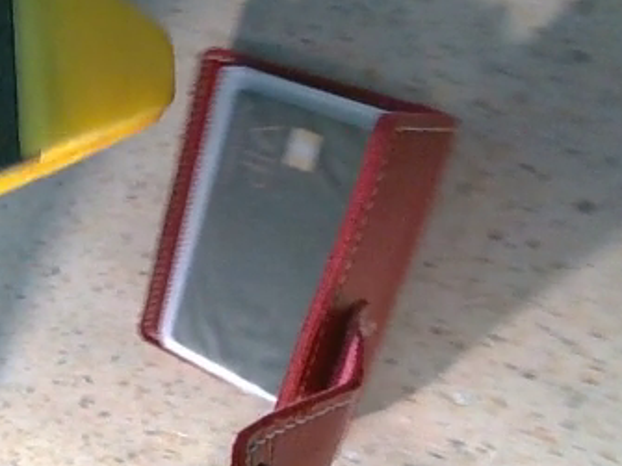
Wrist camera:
The tabletop located at (x=602, y=364) is how far from the camera? (in inches)
About 7.5 inches.
Guess how far the spot at pixel (x=192, y=201) is from the lens. (in inches)
Looks like 9.4 inches.
Say which is nearer to the lens: the spot at pixel (x=368, y=279) or the spot at pixel (x=28, y=444).
That would be the spot at pixel (x=368, y=279).
Looking at this photo, what's the depth of the spot at pixel (x=455, y=351)? (in inches)
Its depth is about 8.2 inches.
